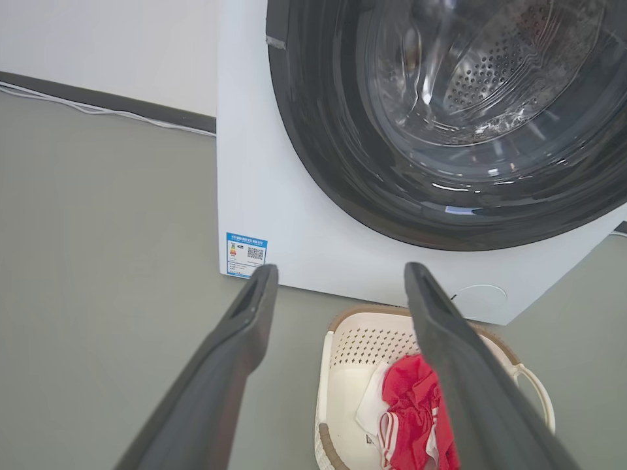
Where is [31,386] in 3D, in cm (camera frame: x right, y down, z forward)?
(-40.2, 21.6, 47.9)

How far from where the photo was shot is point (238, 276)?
63.2cm

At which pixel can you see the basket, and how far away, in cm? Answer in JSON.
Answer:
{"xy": [353, 352], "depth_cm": 54.4}

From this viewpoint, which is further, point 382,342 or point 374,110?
point 382,342

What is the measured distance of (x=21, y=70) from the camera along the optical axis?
98.8 centimetres

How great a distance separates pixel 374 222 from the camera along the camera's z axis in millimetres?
464

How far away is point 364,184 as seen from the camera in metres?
0.43

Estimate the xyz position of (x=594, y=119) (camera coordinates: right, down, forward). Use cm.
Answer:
(34.5, -14.2, 34.9)

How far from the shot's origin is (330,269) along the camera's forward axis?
590mm

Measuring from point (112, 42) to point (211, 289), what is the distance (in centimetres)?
79.8

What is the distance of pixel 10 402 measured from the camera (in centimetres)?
46.0

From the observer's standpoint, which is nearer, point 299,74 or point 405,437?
point 299,74

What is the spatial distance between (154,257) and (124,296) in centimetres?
9.5

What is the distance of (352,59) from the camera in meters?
0.34

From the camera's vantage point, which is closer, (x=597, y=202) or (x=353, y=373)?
(x=597, y=202)

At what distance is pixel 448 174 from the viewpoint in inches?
16.90

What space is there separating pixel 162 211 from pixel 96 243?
144 mm

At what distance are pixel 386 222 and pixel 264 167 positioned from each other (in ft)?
0.63
